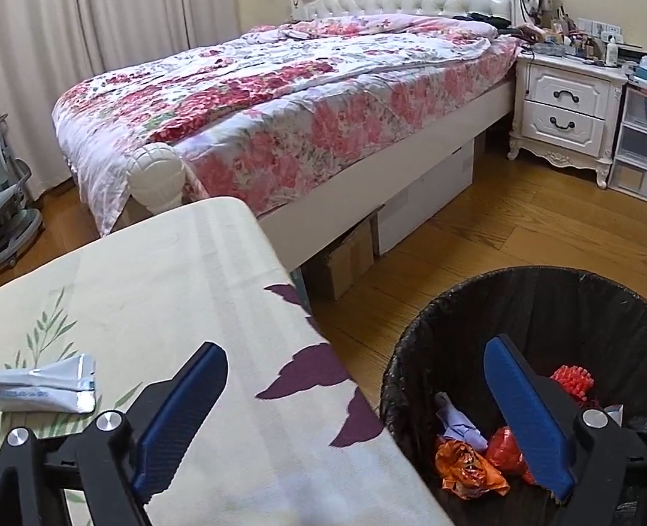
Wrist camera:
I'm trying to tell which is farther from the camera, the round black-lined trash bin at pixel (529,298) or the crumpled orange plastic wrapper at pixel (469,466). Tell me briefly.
the round black-lined trash bin
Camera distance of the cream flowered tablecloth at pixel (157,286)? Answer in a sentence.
I'd say 249 mm.
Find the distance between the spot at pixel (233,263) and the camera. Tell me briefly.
260 mm.
